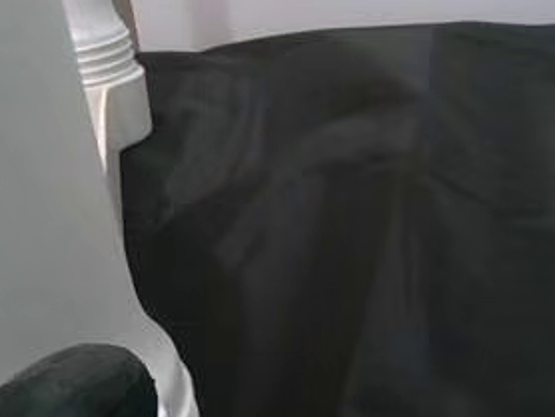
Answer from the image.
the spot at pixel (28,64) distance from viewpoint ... 4.5 inches.
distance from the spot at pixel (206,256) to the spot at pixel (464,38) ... 11.8 inches.
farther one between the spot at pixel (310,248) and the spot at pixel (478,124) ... The spot at pixel (478,124).
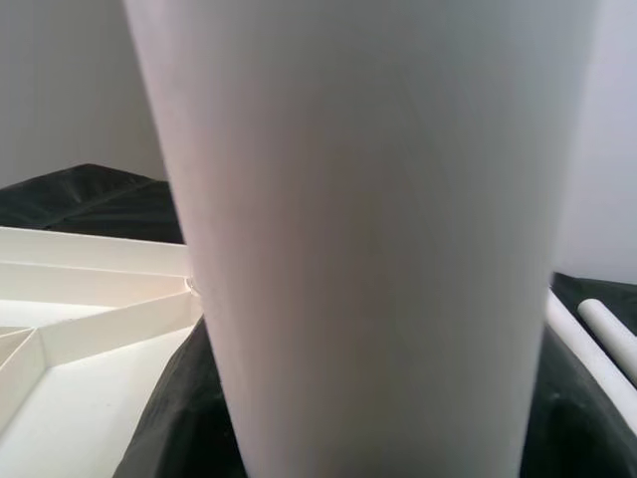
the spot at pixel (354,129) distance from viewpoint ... 1.7 inches.
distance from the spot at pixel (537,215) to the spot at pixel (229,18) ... 1.7 inches.
